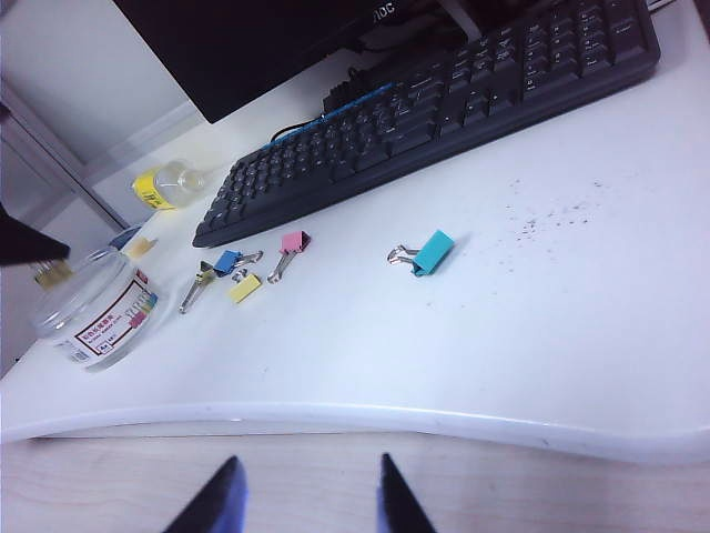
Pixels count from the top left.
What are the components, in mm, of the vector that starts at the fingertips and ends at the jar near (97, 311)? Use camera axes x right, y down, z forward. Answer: (-215, 2, 333)
